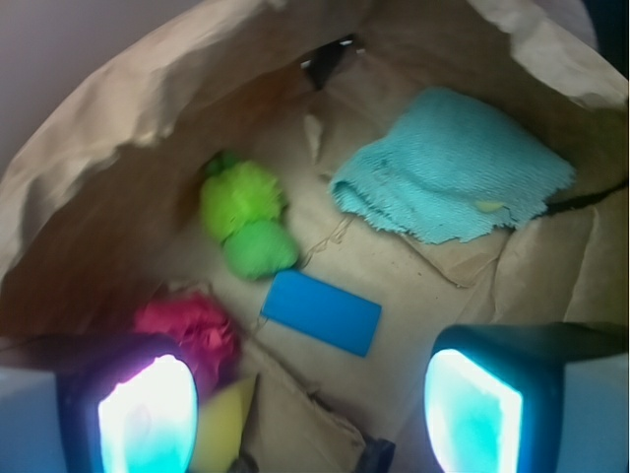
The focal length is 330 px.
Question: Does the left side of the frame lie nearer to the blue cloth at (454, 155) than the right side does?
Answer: no

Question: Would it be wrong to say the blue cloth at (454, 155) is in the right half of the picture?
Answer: no

